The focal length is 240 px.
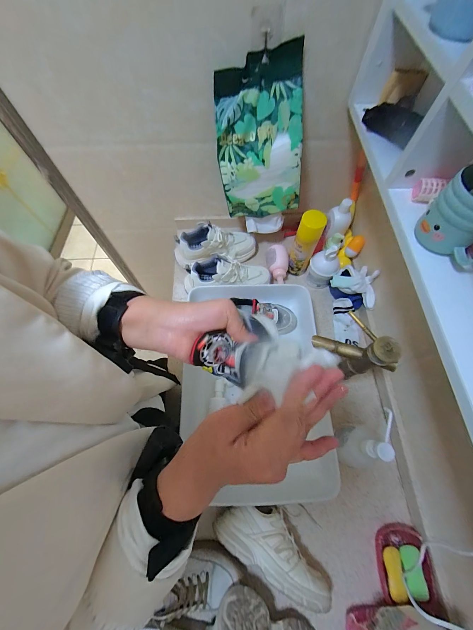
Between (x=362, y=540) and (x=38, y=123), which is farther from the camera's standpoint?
(x=38, y=123)

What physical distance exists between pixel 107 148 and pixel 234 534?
94.5cm

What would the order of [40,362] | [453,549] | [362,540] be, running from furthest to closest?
[362,540], [453,549], [40,362]

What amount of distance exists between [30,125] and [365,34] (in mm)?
746

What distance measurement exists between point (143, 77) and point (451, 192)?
0.618m

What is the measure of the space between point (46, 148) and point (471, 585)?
1.322 meters

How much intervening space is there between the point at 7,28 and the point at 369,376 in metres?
1.070

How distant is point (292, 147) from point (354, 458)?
69.8 centimetres

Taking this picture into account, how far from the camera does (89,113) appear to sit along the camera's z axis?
573mm

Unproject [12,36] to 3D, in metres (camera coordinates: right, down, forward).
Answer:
(-0.418, -0.521, 0.455)

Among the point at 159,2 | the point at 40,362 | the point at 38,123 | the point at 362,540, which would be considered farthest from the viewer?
the point at 38,123

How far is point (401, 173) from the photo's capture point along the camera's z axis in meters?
0.401

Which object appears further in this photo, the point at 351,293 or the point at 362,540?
the point at 351,293

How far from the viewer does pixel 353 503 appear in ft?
1.810

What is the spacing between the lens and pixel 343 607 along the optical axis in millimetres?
494

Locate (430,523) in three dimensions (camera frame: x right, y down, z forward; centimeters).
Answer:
(39.7, 42.7, 49.8)

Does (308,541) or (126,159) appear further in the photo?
(126,159)

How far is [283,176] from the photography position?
61.1 cm

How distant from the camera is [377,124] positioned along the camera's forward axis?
476 mm

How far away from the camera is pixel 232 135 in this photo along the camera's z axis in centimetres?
55.5

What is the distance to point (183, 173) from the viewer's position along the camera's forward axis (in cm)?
70.6

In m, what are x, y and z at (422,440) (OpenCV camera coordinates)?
(0.411, 0.278, 0.537)

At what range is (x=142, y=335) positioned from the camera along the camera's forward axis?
0.265 m
